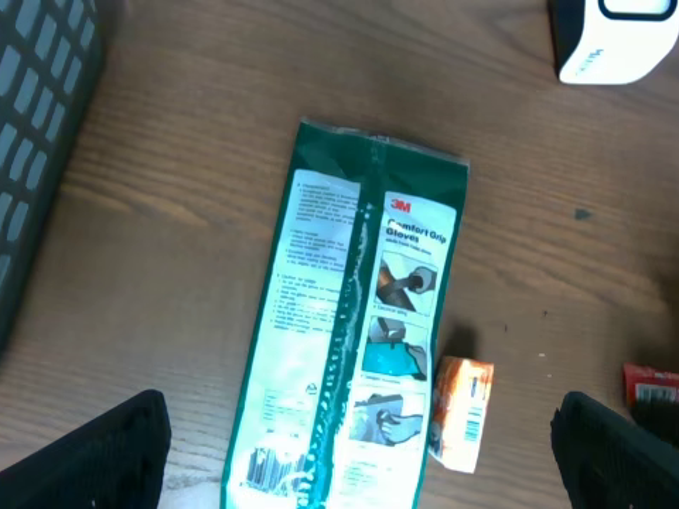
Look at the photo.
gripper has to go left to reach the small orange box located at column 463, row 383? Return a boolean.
false

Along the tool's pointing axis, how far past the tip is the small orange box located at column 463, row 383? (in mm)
179 mm

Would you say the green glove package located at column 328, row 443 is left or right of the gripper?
left

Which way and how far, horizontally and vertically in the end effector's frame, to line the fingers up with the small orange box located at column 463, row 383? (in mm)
74 mm to the right / 150 mm down

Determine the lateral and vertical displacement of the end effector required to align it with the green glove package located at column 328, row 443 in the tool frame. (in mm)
20 mm to the left / 179 mm down

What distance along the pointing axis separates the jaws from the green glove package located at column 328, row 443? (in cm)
15.2 cm

